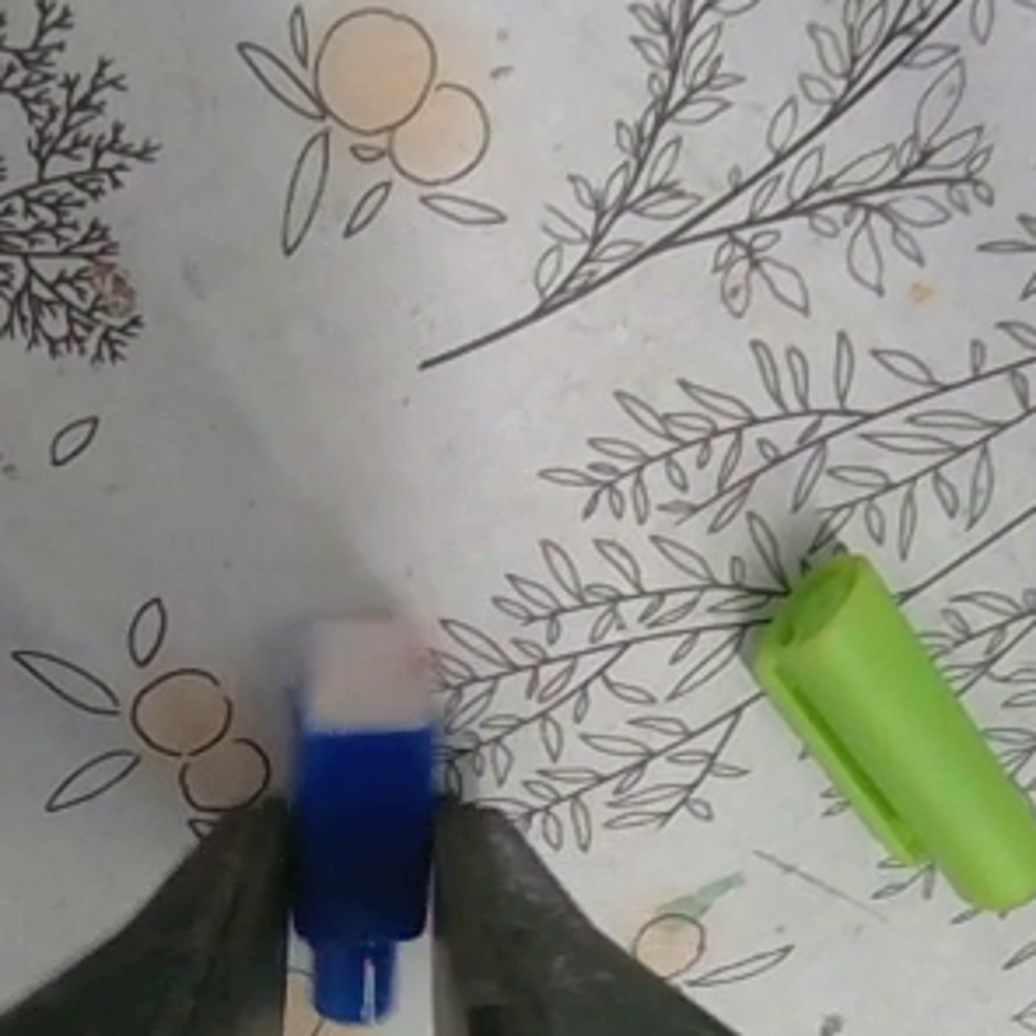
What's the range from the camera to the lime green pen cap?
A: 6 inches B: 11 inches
A
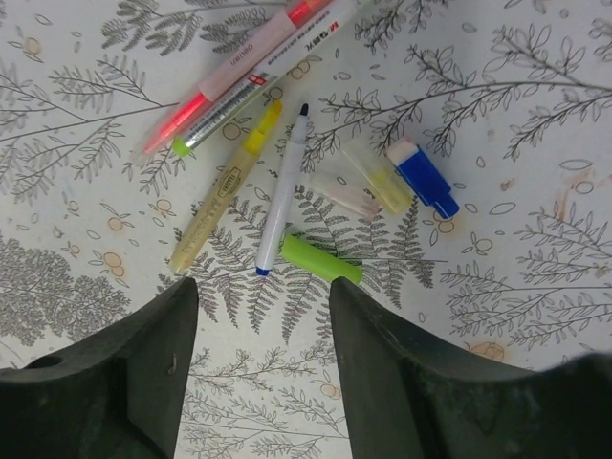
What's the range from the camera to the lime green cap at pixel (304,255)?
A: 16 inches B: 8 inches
B
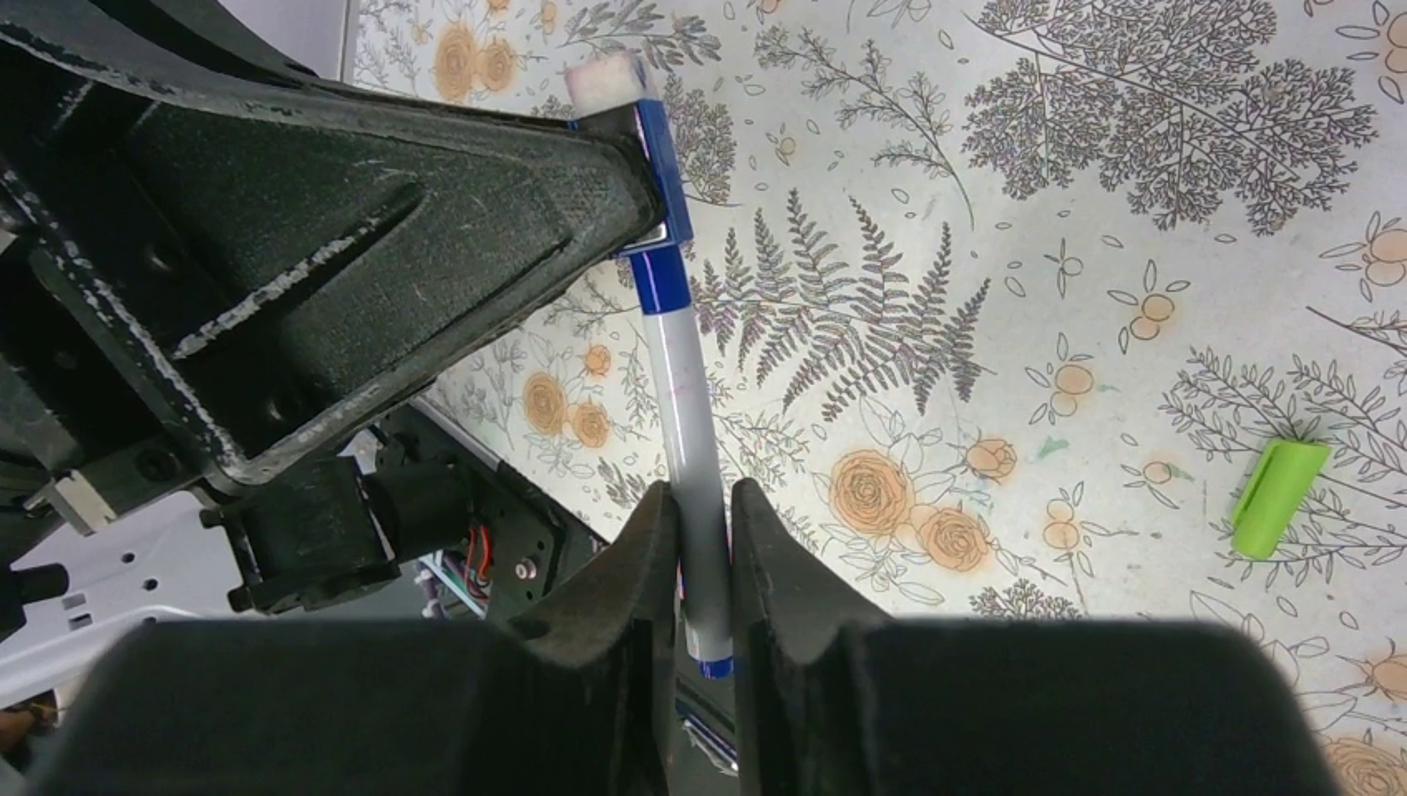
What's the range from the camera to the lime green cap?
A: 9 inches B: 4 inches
A
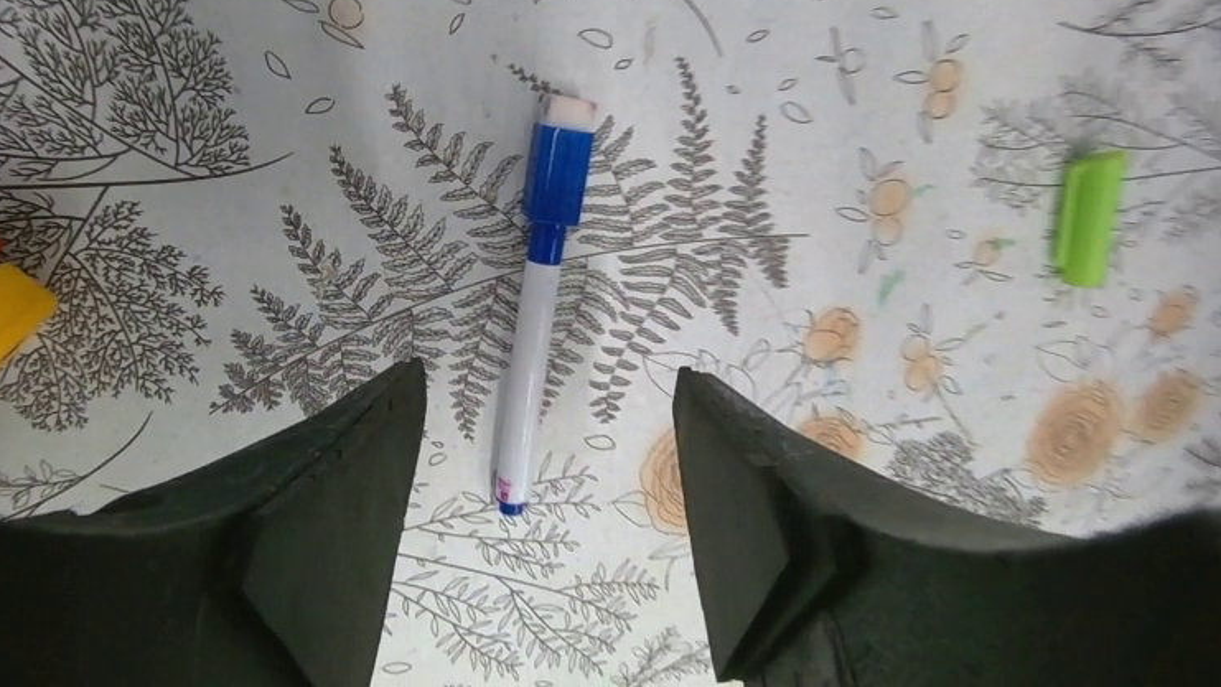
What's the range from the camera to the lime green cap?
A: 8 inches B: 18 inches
A
